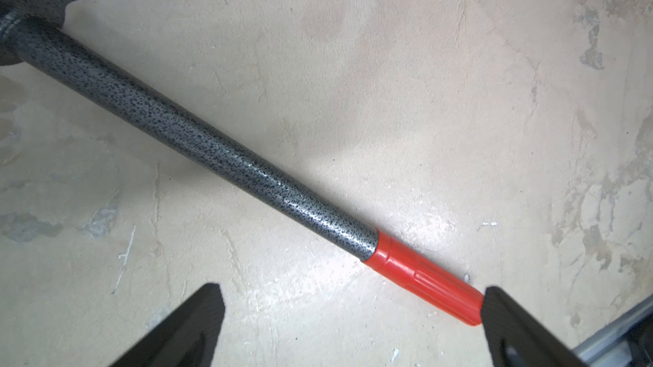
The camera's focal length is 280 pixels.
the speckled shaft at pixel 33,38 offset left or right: Left: 15.9 centimeters
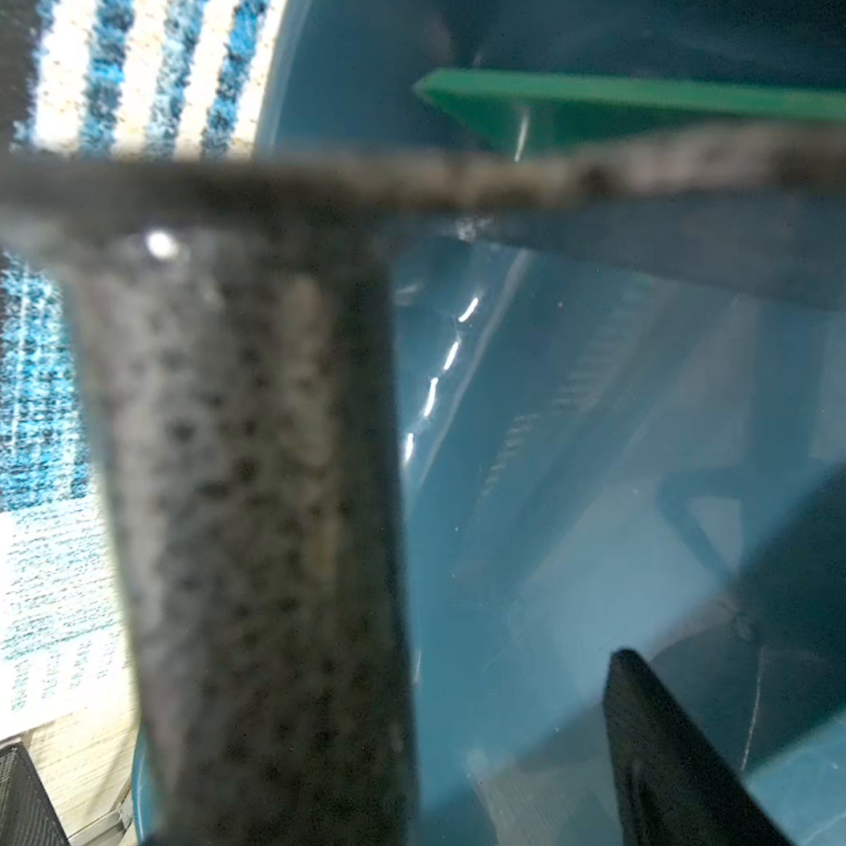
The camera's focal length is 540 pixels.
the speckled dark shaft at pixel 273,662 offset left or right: Left: 1.8 centimeters
